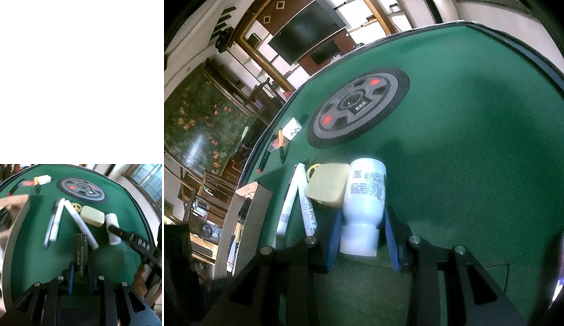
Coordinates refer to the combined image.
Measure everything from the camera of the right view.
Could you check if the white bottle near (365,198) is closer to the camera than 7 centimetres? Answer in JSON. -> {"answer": false}
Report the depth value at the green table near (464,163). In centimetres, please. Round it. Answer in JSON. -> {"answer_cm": 12}
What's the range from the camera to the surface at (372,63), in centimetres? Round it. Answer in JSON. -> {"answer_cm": 35}
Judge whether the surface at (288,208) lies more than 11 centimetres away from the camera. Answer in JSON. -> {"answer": true}
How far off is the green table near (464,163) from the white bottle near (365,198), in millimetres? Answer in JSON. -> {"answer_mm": 92}
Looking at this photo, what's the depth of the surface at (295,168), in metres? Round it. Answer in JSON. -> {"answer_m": 0.24}
